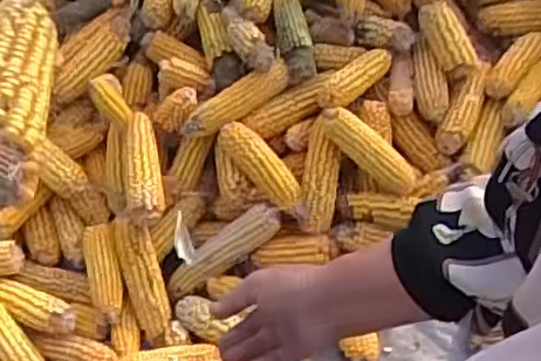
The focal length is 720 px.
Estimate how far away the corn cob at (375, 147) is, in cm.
103.7
